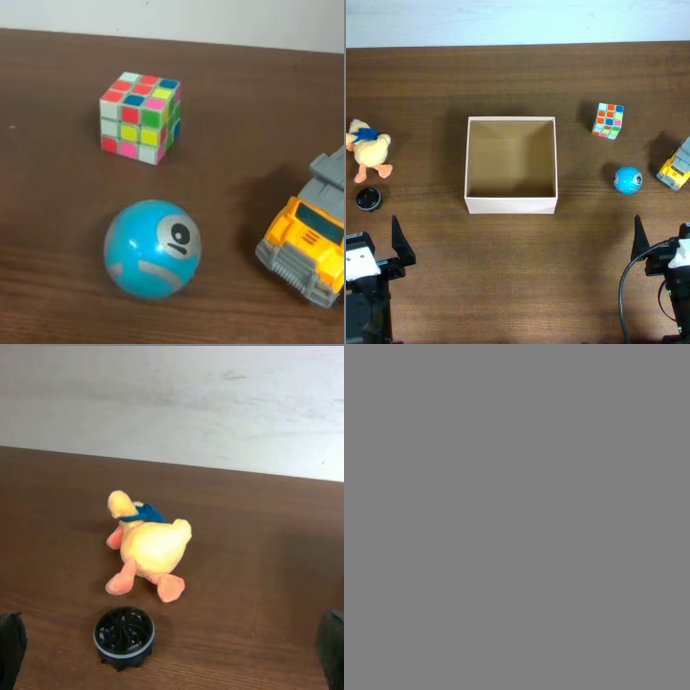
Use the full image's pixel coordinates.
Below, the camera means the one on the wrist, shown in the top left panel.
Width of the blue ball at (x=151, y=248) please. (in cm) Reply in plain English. The estimated width of the blue ball at (x=151, y=248) is 5.7 cm.
